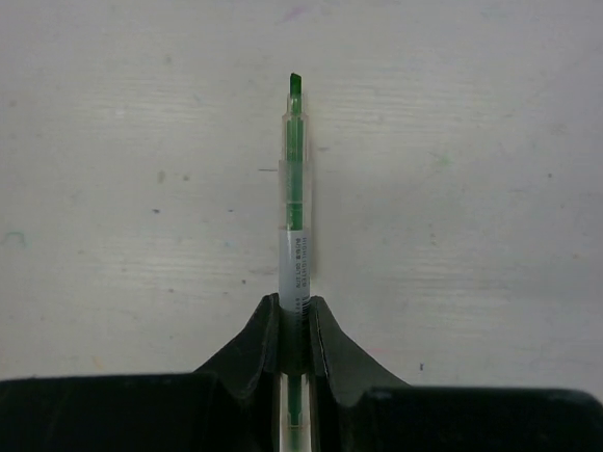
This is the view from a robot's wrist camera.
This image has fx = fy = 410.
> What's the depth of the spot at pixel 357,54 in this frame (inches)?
Roughly 8.3 in.
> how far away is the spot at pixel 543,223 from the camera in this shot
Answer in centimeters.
Roughly 21.3 cm.
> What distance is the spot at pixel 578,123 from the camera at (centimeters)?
Roughly 20.4 cm.
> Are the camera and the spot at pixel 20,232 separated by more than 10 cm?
Yes.
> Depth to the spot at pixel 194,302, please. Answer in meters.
Roughly 0.245 m.
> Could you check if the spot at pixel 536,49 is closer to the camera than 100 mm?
No.
